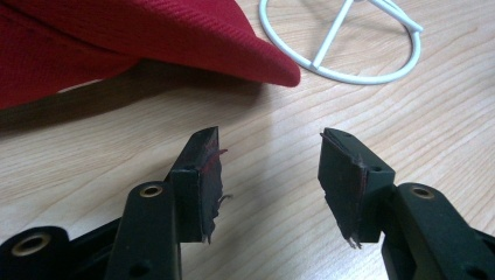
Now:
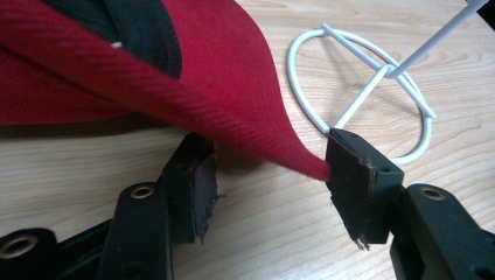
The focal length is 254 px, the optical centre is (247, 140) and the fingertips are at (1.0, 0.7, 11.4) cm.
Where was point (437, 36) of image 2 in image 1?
out of view
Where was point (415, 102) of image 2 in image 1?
[399, 21]
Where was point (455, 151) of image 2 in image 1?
[452, 57]
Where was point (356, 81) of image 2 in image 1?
[334, 16]
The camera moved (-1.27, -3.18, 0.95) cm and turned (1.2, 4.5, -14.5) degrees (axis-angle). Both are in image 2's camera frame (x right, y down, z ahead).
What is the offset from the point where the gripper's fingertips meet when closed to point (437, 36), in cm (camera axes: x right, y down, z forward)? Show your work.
Same point in image 1: out of view, so can't triangulate
Estimated depth ≈ 15.8 cm
Right of the camera = (x - centre x) · depth / focal length = (437 - 247) · 15.8 / 254 = 11.8 cm
Down from the camera = (y - centre y) · depth / focal length = (36 - 140) · 15.8 / 254 = -6.5 cm
From the fingertips = (right, down, depth) - fingertips = (11.8, -6.5, 15.8) - (1.0, 0.7, 11.4) = (10.8, -7.2, 4.4) cm
Would closing now pinch that exact spot? no
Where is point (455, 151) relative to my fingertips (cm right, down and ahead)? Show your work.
Same point in image 1: (452, 57)
Lens distortion: small
With the camera's turn undone = (452, 57) rotated by (-1.2, -4.5, 14.5) degrees = (433, 115)
Disparity in y = 115 - 151 = -36 px
Pixels from centre = 115 - 140 = -25 px
Depth = (focal length · move down - pixels from centre · move ahead) / disparity = (254 · (-3.18) - (-25) · 0.95) / (-36) = (-807.72 - (-23.75)) / (-36) = -783.97 / (-36) = 21.8 cm
Right of the camera ≈ 18.1 cm
Down from the camera ≈ 0.9 cm
From the fingertips = (right, down, depth) - fingertips = (18.1, 0.9, 21.8) - (1.0, 0.7, 11.4) = (17.1, 0.2, 10.4) cm
Would closing now pinch that exact spot? no
